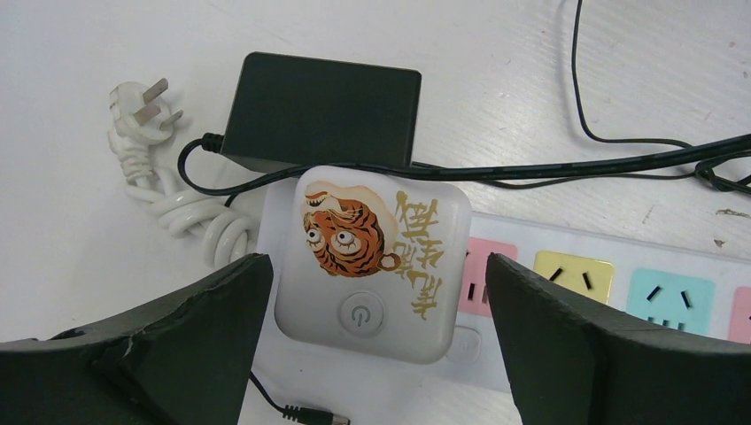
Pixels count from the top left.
### To guard the black adapter against a sideways collision with the power strip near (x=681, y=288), on which side of the black adapter should a bumper go, left or right?
[A] left
[B] right
B

### In a frame centered on the black adapter with image x pointing right, is the x coordinate of the power strip positive or negative?
[A] negative
[B] positive
B

